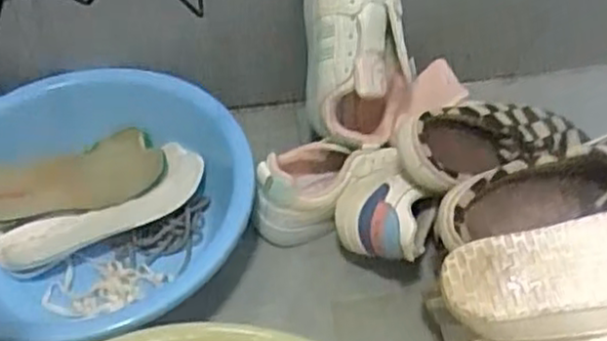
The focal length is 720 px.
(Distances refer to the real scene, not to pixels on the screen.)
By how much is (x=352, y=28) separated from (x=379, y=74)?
55mm

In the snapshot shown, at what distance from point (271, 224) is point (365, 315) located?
133 mm

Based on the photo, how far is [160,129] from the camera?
0.82 m

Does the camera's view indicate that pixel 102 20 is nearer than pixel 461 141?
No

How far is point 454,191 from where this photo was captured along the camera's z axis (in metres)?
0.66

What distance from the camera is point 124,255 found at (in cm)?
76.7

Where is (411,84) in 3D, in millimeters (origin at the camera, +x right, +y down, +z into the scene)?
(118, -94, 783)

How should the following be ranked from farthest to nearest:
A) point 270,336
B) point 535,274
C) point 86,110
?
1. point 86,110
2. point 535,274
3. point 270,336

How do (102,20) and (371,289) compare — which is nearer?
(371,289)

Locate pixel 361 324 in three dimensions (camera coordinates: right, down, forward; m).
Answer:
(0.059, 0.157, 0.744)

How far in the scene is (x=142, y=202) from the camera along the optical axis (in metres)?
0.79

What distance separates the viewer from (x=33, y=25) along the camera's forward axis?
0.98 meters

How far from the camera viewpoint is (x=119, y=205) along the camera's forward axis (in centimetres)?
79.1

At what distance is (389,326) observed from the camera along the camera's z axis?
735 mm

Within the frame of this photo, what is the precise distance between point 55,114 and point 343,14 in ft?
1.14

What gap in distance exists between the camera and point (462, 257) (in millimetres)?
611

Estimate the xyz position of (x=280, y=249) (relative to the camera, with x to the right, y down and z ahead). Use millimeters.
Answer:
(-24, 83, 764)

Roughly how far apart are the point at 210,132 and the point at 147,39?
29.0 centimetres

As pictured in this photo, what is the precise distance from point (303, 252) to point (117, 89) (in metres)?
0.28

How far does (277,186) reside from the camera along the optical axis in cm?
72.8

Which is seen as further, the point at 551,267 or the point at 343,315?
the point at 343,315

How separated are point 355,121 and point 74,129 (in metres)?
0.32

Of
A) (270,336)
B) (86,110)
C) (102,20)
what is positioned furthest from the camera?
(102,20)
